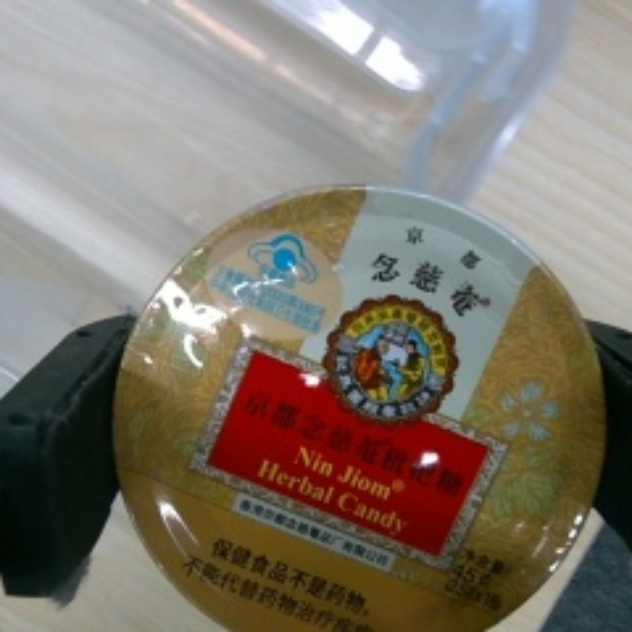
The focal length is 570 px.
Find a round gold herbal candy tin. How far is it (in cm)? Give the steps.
Location: (362, 396)
Edges: (114, 409), (601, 409)
Size in the image = 601 - 114 = 487 px
Actual size ~ 6.1 cm
Depth = focal length * actual size / size in the image = 570 * 6.1 / 487 = 7.1 cm
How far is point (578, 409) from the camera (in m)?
0.070
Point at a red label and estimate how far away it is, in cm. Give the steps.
Location: (385, 475)
Edges: (229, 406), (463, 502)
Size in the image = sqrt((463 - 229)**2 + (502 - 406)**2) = 253 px
Actual size ~ 3.1 cm
Depth = focal length * actual size / size in the image = 570 * 3.1 / 253 = 7.0 cm
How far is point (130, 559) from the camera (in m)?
0.249
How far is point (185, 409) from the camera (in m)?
0.070
